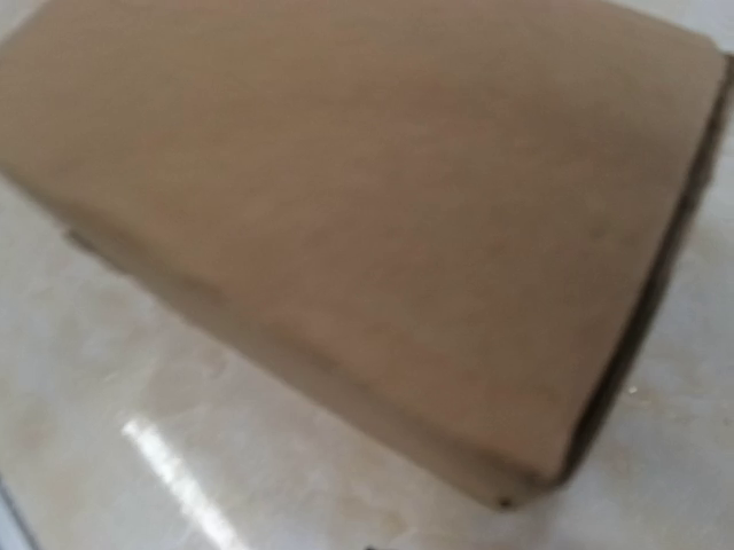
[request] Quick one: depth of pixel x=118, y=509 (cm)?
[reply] Looks like 15.6 centimeters.
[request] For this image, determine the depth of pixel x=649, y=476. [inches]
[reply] 5.4 inches or so.
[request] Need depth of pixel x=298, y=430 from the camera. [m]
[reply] Pixel x=298, y=430 sits about 0.157 meters away.
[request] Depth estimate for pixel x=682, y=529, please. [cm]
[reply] It's about 12.9 centimeters away.
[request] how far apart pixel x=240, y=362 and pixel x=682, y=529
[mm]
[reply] It comes to 129 millimeters.
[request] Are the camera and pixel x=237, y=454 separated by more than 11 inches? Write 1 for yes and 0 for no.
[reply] 0
